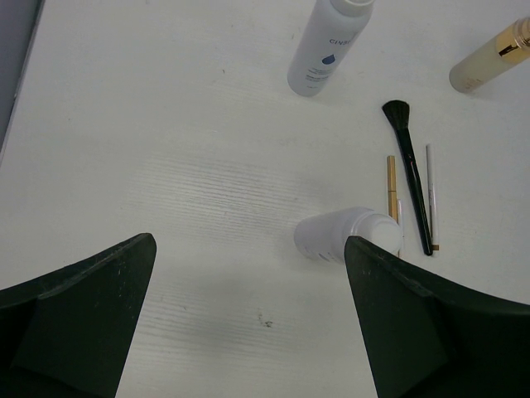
To be level with the cream tube at (507, 50), the gripper must still advance 23.1 centimeters.
Measured left/right from the fingertips, the cream tube at (507, 50) sits 24.1 centimeters to the right.
Aligning the TCP with the white bottle at (337, 21) requires a shift to the right.
